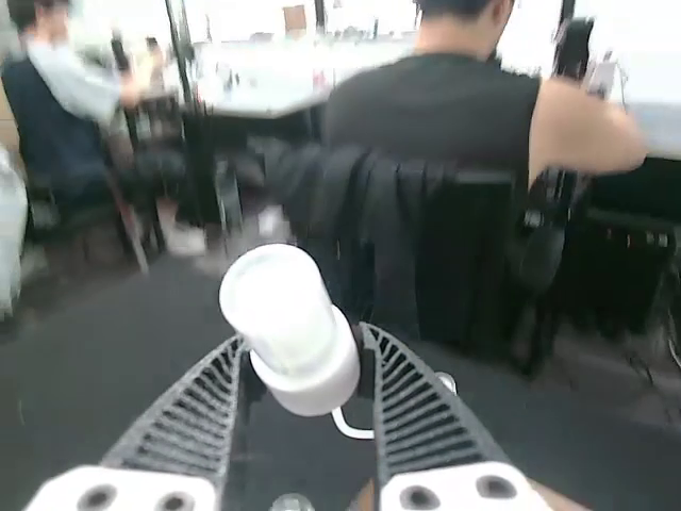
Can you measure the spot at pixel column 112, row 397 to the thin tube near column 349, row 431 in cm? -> 26
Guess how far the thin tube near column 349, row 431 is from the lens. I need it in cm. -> 47
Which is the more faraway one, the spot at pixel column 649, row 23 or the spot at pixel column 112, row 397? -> spot at pixel column 649, row 23
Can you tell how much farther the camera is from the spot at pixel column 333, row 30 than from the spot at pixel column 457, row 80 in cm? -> 176
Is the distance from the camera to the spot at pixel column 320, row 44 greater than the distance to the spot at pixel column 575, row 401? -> Yes.
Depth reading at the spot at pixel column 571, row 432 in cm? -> 45
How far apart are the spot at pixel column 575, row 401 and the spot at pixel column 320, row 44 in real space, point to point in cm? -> 207
